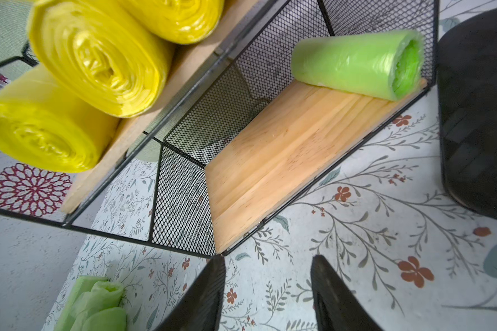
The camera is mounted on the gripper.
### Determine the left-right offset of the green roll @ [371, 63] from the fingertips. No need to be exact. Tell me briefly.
Something like 9 centimeters right.

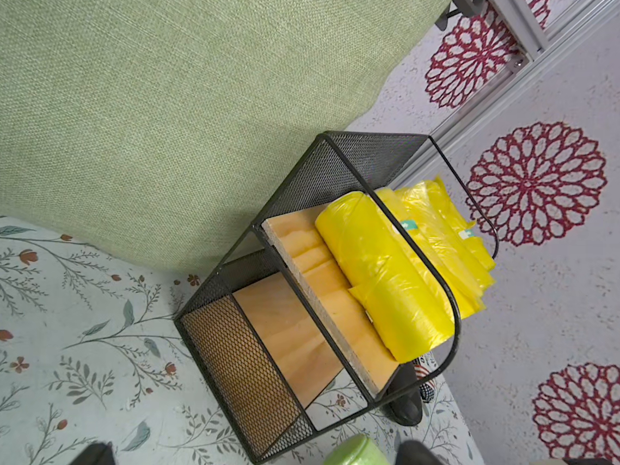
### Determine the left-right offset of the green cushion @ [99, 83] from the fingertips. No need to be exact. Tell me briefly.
Something like 11 centimeters left.

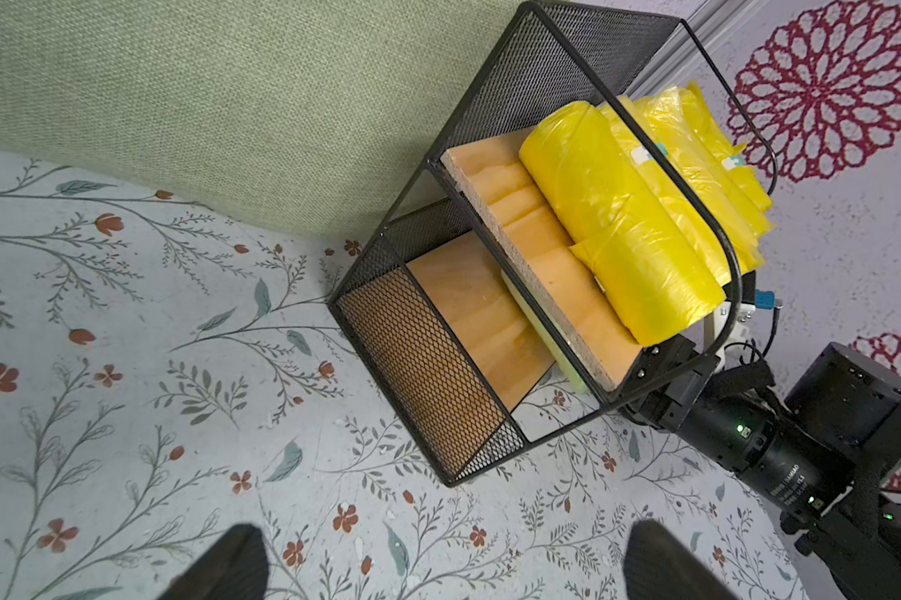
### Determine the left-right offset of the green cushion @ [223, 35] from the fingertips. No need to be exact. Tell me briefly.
Something like 11 centimeters left.

